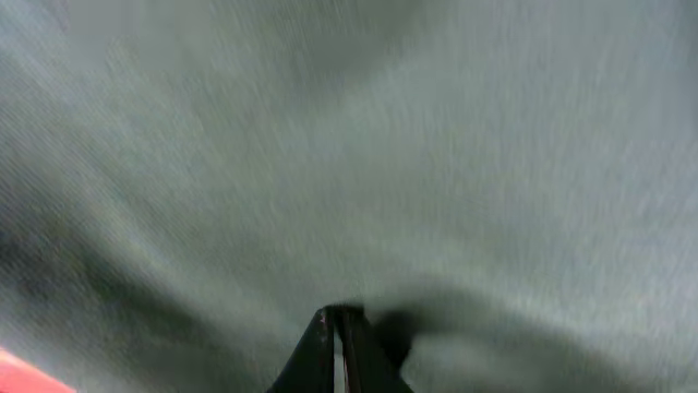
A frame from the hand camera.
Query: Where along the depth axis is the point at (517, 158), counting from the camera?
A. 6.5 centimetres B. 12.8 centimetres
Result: A.
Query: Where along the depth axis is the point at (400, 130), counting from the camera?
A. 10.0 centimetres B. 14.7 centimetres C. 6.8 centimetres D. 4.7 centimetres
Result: C.
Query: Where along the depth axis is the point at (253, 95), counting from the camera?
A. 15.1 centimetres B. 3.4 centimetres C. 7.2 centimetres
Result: C.
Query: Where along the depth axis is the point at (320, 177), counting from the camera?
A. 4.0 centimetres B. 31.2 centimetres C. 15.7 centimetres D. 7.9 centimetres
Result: D.
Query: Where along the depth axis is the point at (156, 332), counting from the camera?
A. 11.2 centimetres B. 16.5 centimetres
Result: A.
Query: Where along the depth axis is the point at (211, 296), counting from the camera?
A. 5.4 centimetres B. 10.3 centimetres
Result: B.
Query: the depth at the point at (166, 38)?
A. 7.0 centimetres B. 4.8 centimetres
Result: A.
